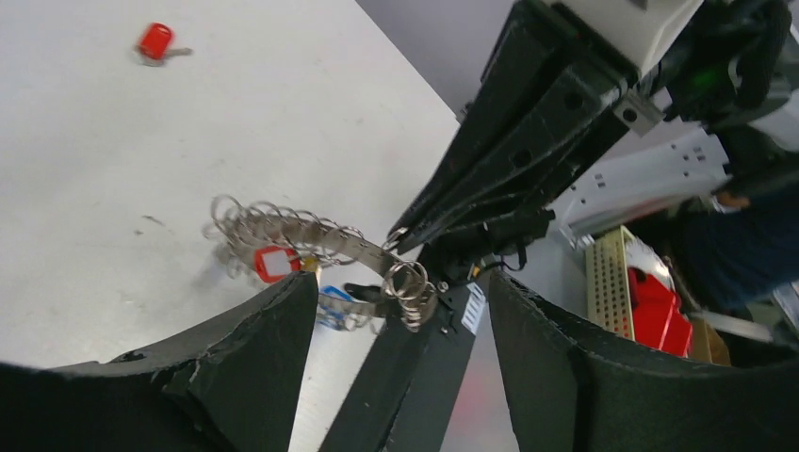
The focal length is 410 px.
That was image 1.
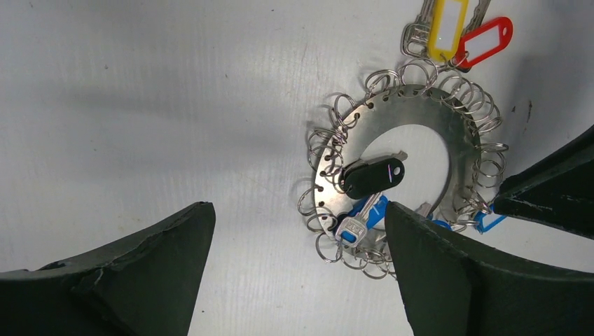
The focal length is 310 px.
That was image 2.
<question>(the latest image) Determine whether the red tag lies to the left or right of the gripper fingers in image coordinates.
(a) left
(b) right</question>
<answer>b</answer>
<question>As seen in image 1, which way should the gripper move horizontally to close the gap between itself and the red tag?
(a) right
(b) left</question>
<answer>b</answer>
